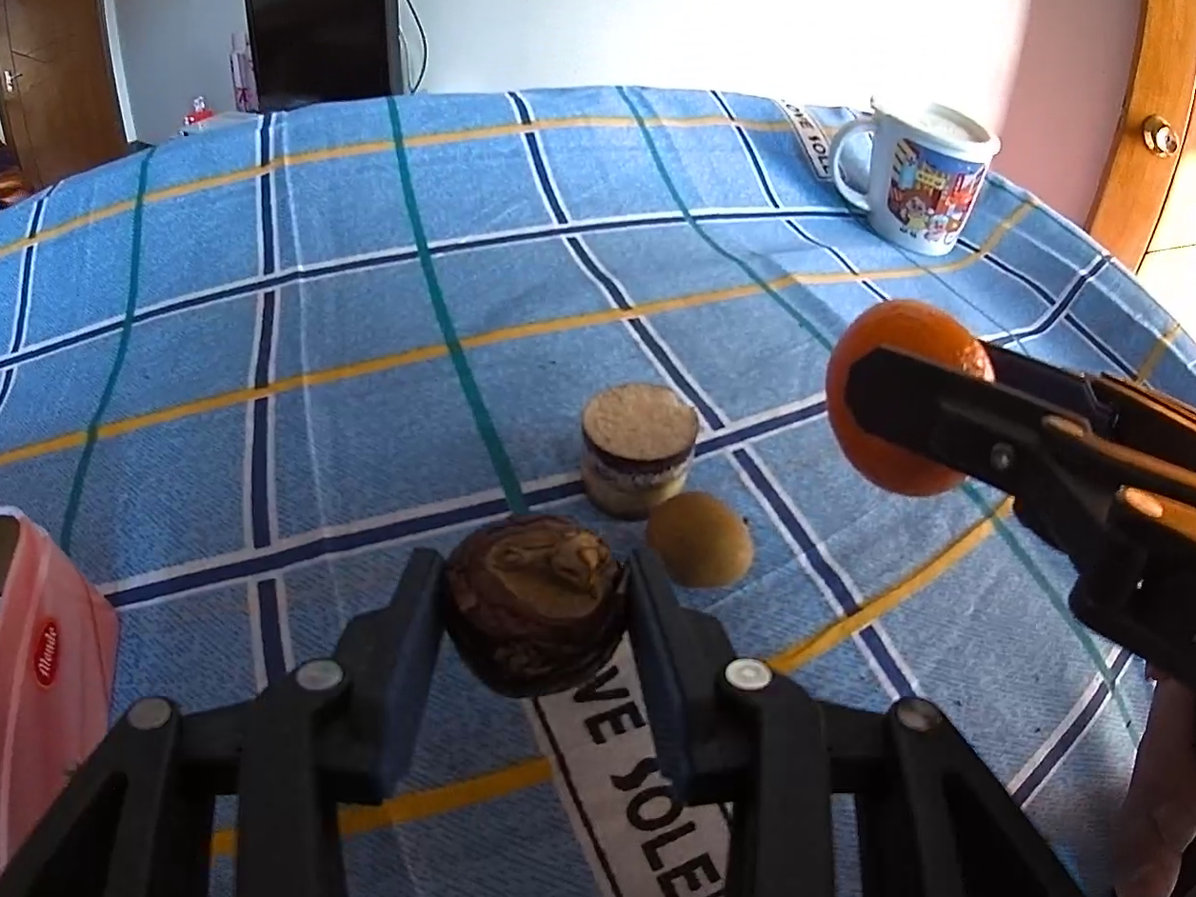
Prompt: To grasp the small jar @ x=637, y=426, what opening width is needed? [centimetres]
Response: It measures about 3.0 cm.

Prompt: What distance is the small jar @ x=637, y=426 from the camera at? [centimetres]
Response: Its depth is about 16.0 cm.

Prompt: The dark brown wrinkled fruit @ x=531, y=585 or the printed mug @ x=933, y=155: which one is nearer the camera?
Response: Pretty sure it's the dark brown wrinkled fruit.

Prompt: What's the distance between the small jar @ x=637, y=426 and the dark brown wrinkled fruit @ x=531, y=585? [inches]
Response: ~2.7 in

